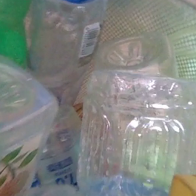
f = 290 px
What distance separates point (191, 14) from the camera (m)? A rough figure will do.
0.19 metres

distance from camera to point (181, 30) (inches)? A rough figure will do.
8 inches

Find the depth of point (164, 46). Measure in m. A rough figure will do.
0.22 metres

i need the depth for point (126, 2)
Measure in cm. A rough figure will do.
21 centimetres

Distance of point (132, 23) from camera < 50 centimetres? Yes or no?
yes

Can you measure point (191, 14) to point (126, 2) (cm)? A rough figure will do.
5 centimetres

